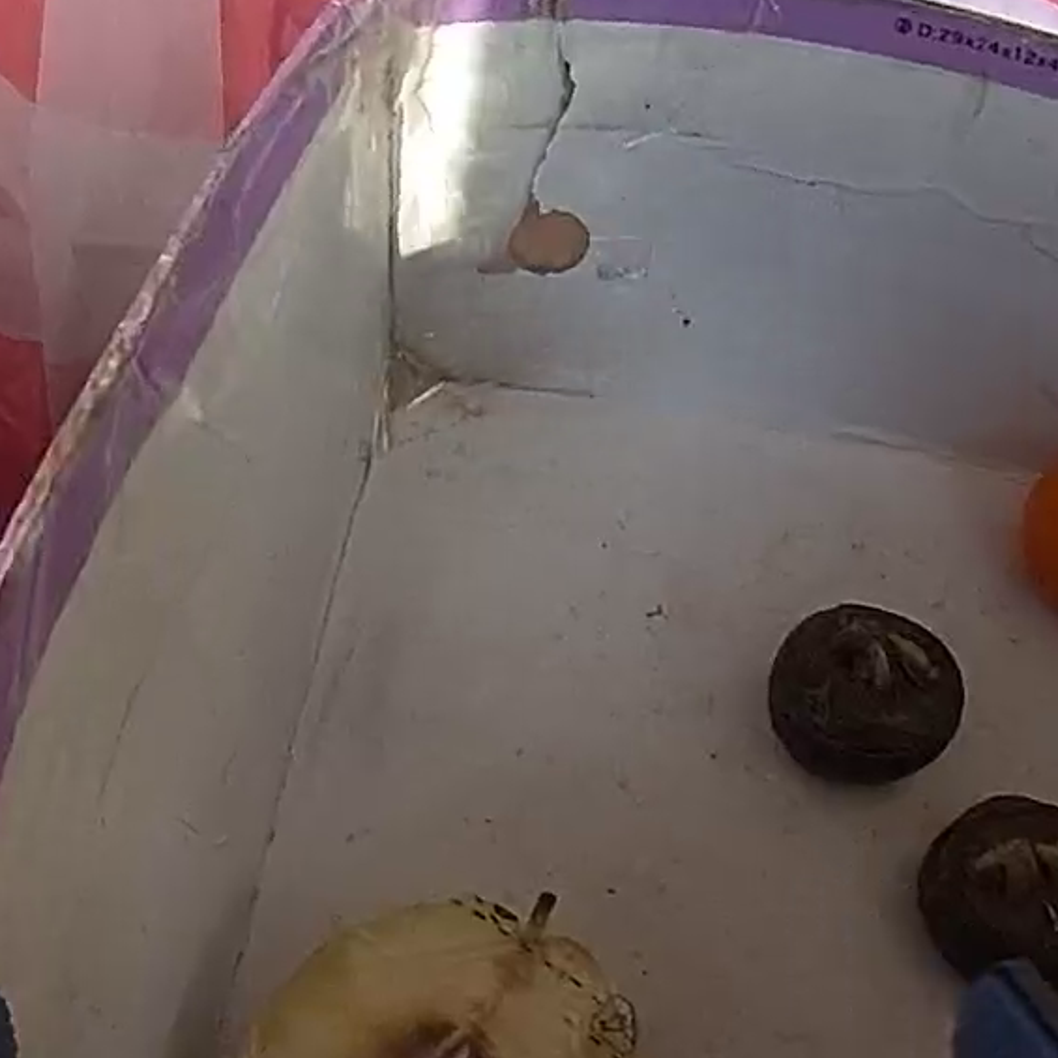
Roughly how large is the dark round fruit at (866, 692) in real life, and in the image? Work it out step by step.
Physical size ~ 3.6 cm
Edge pixels: (866, 605), (866, 781)
Size in pixels = 781 - 605 = 176 px
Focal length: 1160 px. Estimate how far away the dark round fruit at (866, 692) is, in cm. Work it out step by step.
Distance from the camera = focal length * physical size / size in pixels = 1160 * 3.6 / 176 = 23.7 cm
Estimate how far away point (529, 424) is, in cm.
27.6
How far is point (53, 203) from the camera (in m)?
0.214
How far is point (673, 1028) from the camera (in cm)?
21.3
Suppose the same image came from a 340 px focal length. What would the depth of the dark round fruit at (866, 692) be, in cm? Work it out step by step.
Distance from the camera = focal length * physical size / size in pixels = 340 * 3.6 / 176 = 7.0 cm
